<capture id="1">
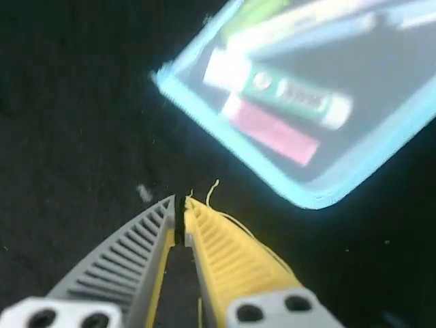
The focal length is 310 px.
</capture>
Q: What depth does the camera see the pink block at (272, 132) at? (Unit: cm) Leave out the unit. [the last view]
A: 18.6
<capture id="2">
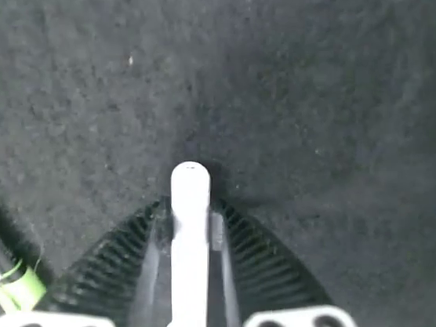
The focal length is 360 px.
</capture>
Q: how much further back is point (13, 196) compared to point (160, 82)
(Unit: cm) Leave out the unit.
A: 2.5
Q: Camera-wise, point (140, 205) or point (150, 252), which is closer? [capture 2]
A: point (150, 252)
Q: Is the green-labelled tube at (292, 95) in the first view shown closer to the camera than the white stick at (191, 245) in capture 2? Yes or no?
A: No.
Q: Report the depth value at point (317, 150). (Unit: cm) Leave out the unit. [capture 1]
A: 18.7
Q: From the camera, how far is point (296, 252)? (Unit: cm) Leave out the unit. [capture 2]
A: 13.5
